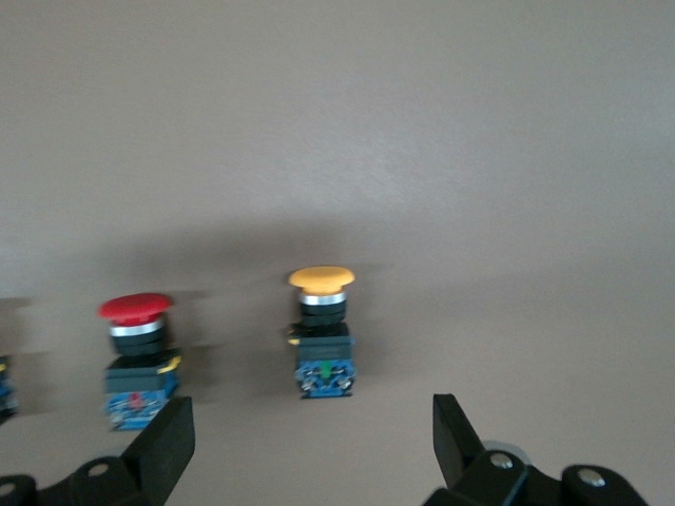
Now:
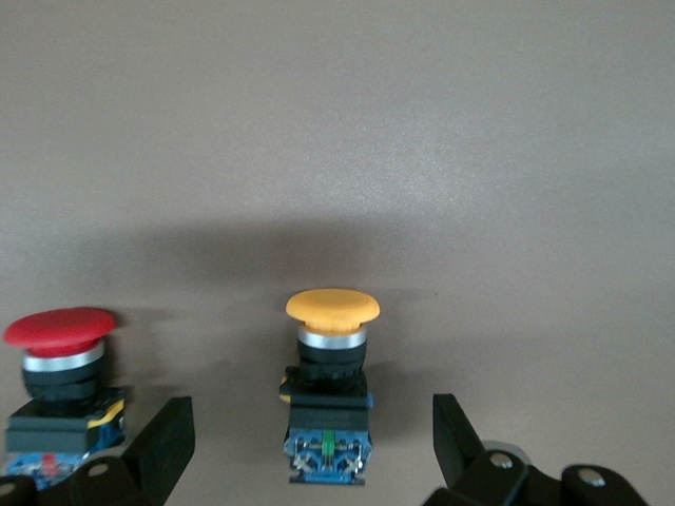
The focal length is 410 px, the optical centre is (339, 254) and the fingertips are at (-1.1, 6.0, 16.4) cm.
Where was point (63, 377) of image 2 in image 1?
[139, 340]
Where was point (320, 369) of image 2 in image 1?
[316, 319]
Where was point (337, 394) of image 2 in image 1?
[329, 335]
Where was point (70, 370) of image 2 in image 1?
[143, 334]
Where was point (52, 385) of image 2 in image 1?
[131, 345]
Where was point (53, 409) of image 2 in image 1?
[134, 361]
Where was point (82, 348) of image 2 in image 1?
[149, 320]
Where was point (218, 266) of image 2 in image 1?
[238, 256]
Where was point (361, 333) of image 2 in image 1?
[342, 293]
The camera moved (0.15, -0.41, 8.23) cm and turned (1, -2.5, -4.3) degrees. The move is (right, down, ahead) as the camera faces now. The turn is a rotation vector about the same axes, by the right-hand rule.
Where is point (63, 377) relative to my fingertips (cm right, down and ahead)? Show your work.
Same point in image 1: (139, 340)
Lens distortion: small
With the camera's turn undone = (139, 340) rotated by (-1, 2.5, 4.3) degrees = (154, 331)
Shift in x = 154 - 63 = 91 px
Pixels from centre = 154 - 339 = -185 px
Depth = (focal length × move right - pixels from centre × move ahead) / shift = (410 × 0.15 - (-185) × 8.23) / 91 = (61.5 - (-1522.55)) / 91 = 1584.05 / 91 = 17.4 cm
Right of the camera ≈ -11.9 cm
Down from the camera ≈ 5.3 cm
From the fingertips = (right, down, depth) - fingertips = (-11.9, 5.3, 17.4) - (-1.1, 6.0, 16.4) = (-10.8, -0.7, 1.0) cm
Between the fingers? no
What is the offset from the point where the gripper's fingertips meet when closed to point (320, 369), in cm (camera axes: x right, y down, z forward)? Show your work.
Same point in image 1: (316, 319)
Lens distortion: small
With the camera's turn undone = (316, 319) rotated by (-1, 2.5, 4.3) degrees = (329, 325)
Shift in y = 325 - 369 = -44 px
Pixels from centre = 325 - 254 = 71 px
Depth = (focal length × move down - pixels from centre × move ahead) / shift = (410 × (-0.41) - 71 × 8.23) / (-44) = (-168.1 - 584.33) / (-44) = -752.43 / (-44) = 17.1 cm
Right of the camera = (x - centre x) × depth / focal length = (320 - 339) × 17.1 / 410 = -0.8 cm
Down from the camera = (y - centre y) × depth / focal length = (369 - 254) × 17.1 / 410 = 4.8 cm
From the fingertips = (right, down, depth) - fingertips = (-0.8, 4.8, 17.1) - (-1.1, 6.0, 16.4) = (0.3, -1.2, 0.7) cm
Between the fingers? maybe
